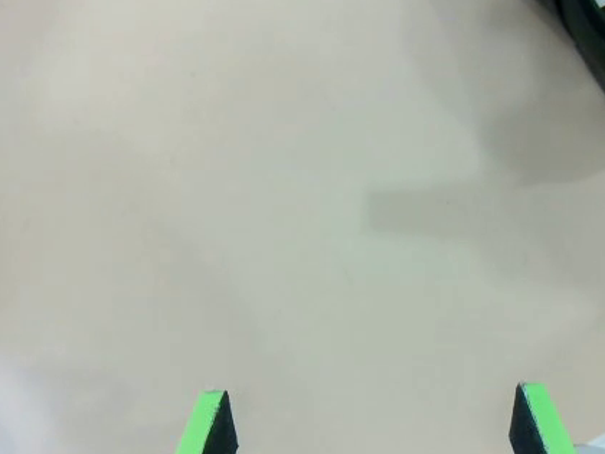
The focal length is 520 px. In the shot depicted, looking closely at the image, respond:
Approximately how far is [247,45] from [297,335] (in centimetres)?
19.9

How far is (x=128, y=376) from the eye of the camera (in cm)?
40.4

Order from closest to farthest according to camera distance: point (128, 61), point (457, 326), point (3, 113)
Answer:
point (457, 326), point (128, 61), point (3, 113)

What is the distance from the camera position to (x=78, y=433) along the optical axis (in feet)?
1.429

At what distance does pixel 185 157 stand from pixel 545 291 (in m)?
0.258

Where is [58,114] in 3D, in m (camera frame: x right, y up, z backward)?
(-0.194, 0.089, -0.377)

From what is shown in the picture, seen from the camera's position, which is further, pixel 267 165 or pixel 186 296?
pixel 186 296

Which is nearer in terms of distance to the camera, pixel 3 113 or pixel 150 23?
pixel 150 23

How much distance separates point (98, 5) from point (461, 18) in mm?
261

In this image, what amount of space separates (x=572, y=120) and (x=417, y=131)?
0.323 ft

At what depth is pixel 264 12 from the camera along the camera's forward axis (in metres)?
0.323

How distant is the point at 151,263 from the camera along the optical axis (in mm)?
377

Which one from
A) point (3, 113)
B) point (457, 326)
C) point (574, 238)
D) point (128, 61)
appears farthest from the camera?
point (3, 113)

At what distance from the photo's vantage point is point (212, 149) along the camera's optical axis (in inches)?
13.74

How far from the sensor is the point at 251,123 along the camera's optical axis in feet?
1.112

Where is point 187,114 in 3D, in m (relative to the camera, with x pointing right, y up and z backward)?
(-0.080, 0.077, -0.349)

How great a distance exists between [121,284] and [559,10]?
34.9 centimetres

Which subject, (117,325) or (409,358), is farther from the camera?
(117,325)

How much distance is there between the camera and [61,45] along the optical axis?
1.201 ft

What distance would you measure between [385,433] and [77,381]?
0.883 feet

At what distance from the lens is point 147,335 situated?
0.391m

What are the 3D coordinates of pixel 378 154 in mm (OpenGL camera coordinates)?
(47, 45, -322)

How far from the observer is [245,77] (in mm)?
334
